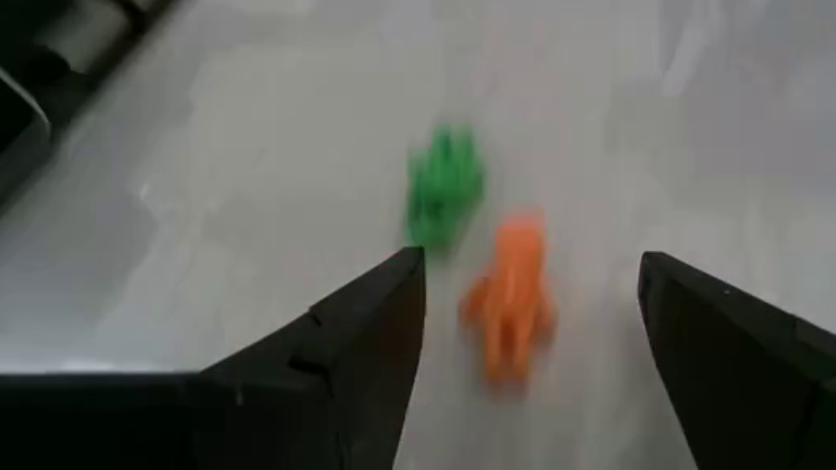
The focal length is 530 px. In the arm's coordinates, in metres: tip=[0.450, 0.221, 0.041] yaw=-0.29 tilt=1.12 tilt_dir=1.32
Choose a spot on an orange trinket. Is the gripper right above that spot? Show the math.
Orange trinket: pixel (508, 311)
Spot straight below the gripper: (534, 309)
Error right in the image ≈ -0.006 m
Error up in the image ≈ -0.001 m
Image right, in the arm's axes = (cos(yaw), sin(yaw)) = (cos(-0.29), sin(-0.29)) = (0.958, -0.286)
Image up, in the arm's axes = (-sin(yaw), cos(yaw)) = (0.286, 0.958)
Move = error right × image right + error up × image up = -0.006 × (0.958, -0.286) + (-0.001) × (0.286, 0.958) = (-0.006, 0.001) m
New position = tip + move = (0.450, 0.221) + (-0.006, 0.001) = (0.444, 0.222) m
Distance to move = √((-0.006)² + 0.001²) = 0.006 m
Lined up (within 0.02 m)? 0.006 < 0.02, so yes
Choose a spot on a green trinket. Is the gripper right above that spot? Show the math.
Green trinket: pixel (444, 184)
Spot straight below the gripper: (534, 309)
Error right in the image ≈ -0.022 m
Error up in the image ≈ 0.035 m
Image right, in the arm's axes = (cos(yaw), sin(yaw)) = (cos(-0.29), sin(-0.29)) = (0.958, -0.286)
Image up, in the arm's axes = (-sin(yaw), cos(yaw)) = (0.286, 0.958)
Move = error right × image right + error up × image up = -0.022 × (0.958, -0.286) + 0.035 × (0.286, 0.958) = (-0.011, 0.040) m
New position = tip + move = (0.450, 0.221) + (-0.011, 0.040) = (0.439, 0.261) m
Distance to move = √((-0.011)² + 0.040²) = 0.041 m
Lined up (within 0.02 m)? 0.041 ≥ 0.02, so no
